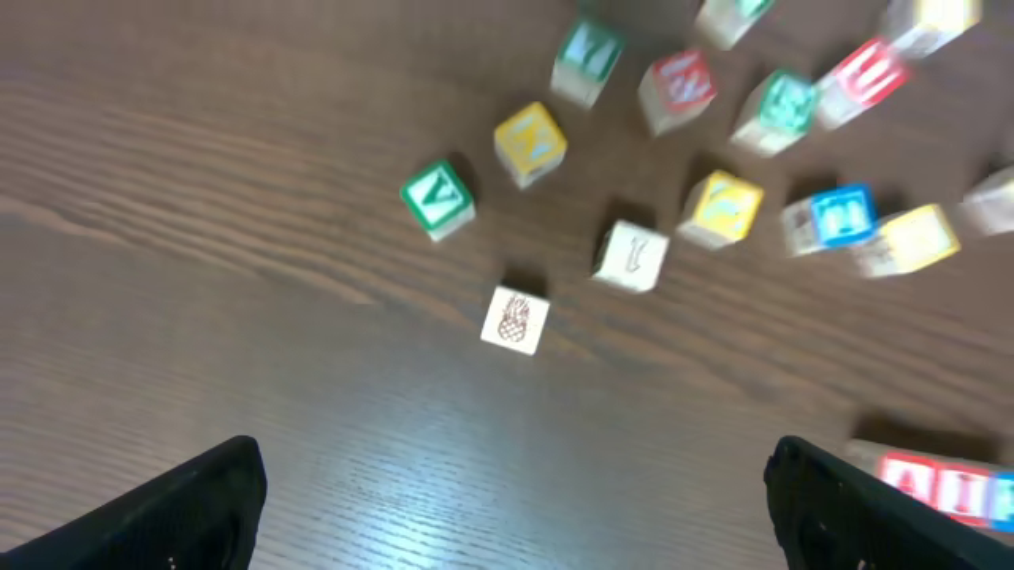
- the pale pineapple block at (518, 309) est. width: 3.0 cm
